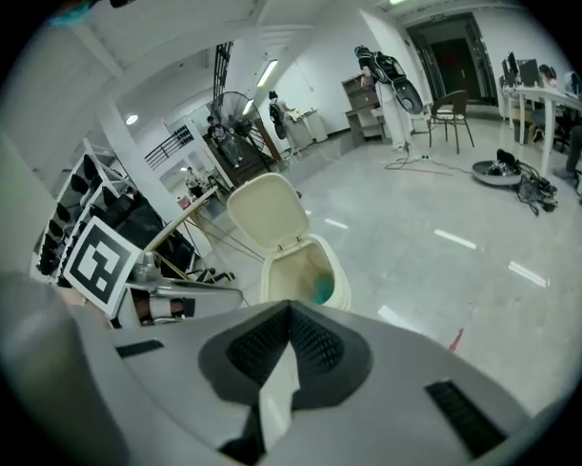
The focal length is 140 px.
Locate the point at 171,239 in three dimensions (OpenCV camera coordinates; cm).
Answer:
(-103.7, 6.3, 105.0)

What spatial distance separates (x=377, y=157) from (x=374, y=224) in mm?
1379

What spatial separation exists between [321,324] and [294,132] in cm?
407.6

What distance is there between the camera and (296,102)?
307.7 centimetres

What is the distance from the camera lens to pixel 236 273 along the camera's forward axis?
1218 mm

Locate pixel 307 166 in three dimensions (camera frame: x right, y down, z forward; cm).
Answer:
(26.5, -110.2, 222.7)

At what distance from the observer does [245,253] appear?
139.1 cm

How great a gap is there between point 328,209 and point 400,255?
2.526ft

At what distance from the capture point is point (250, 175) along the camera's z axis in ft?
11.806

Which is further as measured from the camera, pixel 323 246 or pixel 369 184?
pixel 369 184

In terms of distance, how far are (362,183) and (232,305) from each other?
154.8 cm

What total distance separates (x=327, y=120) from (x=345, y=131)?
636 mm

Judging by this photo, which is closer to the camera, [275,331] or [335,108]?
[275,331]

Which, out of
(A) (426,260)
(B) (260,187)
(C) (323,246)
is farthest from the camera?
(A) (426,260)

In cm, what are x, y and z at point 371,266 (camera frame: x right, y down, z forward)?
(42.1, 17.8, 69.1)

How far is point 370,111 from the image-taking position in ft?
6.319

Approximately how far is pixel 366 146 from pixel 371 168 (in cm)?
121.1

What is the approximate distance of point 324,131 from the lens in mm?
2954

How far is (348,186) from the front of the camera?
143.7 centimetres

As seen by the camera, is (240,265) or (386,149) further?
(386,149)

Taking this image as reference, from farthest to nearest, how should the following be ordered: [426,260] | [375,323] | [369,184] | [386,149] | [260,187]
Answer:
[386,149]
[369,184]
[426,260]
[260,187]
[375,323]

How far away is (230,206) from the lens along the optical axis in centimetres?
35.7

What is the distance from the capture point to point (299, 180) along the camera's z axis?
2.243 metres
